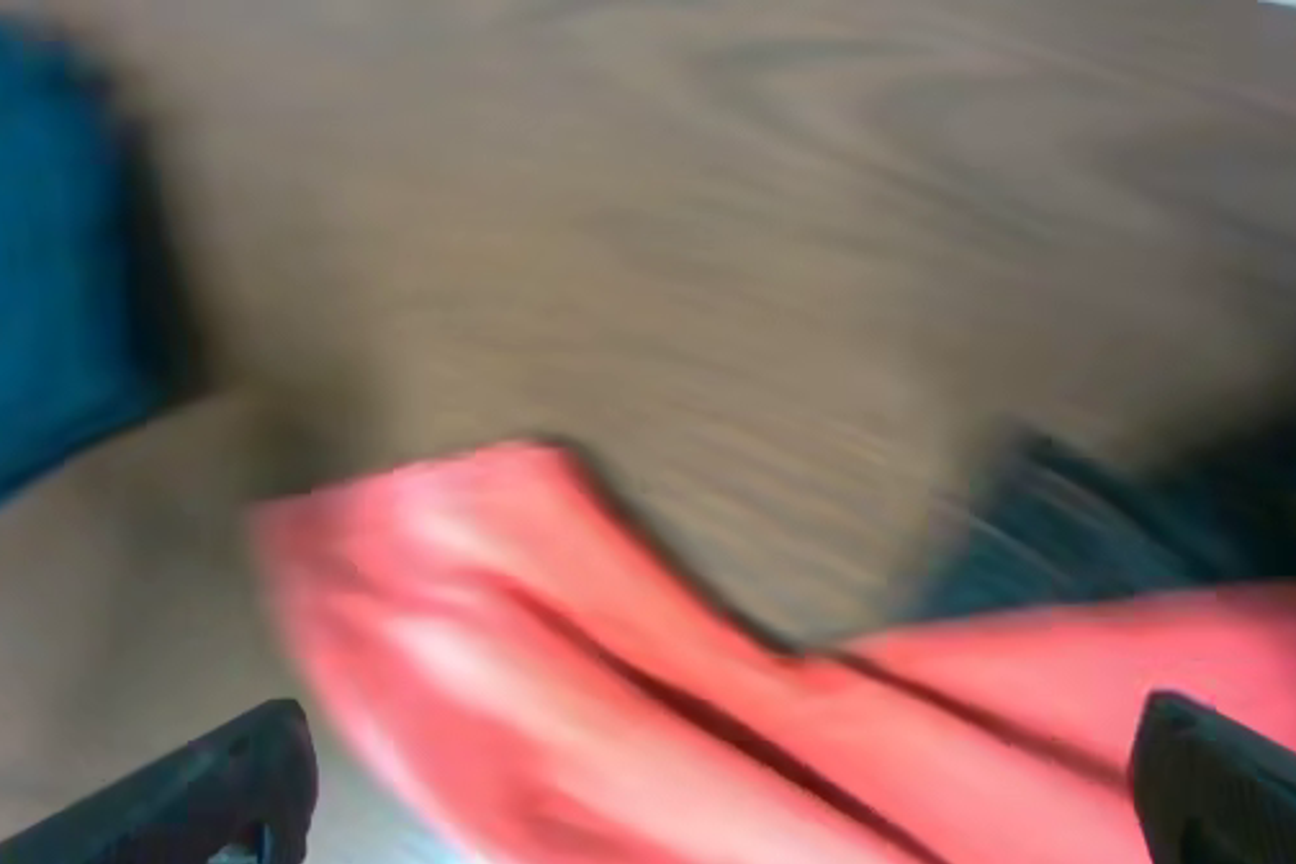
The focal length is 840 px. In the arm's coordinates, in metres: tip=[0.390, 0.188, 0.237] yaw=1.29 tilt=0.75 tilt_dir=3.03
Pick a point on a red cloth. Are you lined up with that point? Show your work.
Red cloth: at (698, 780)
Going straight down, the gripper lands at: (814, 738)
Error right in the picture ≈ -0.045 m
Error up in the picture ≈ -0.016 m
Picture right, in the arm's axes = (cos(yaw), sin(yaw)) = (cos(1.29), sin(1.29)) = (0.277, 0.961)
Picture up, in the arm's axes = (-sin(yaw), cos(yaw)) = (-0.961, 0.277)
Move = error right × picture right + error up × picture up = -0.045 × (0.277, 0.961) + (-0.016) × (-0.961, 0.277) = (0.003, -0.048) m
New position = tip + move = (0.390, 0.188) + (0.003, -0.048) = (0.393, 0.140) m
Distance to move = √(0.003² + (-0.048)²) = 0.048 m
Lined up (within 0.02 m)? 0.048 ≥ 0.02, so no
